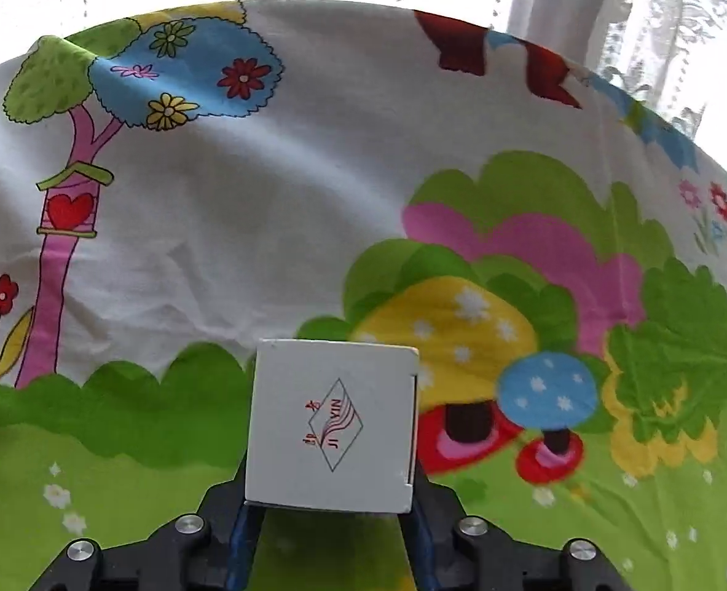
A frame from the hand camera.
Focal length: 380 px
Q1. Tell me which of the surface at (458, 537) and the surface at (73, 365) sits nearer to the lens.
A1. surface at (458, 537)

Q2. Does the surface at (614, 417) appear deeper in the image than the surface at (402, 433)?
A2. yes

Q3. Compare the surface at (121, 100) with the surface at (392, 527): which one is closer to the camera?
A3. surface at (392, 527)

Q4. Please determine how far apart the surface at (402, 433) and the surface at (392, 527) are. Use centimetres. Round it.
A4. 5

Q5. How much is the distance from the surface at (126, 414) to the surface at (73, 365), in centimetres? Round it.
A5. 3

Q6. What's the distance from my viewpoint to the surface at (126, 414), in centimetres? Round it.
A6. 12

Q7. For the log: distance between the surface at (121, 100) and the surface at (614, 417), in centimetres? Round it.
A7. 29

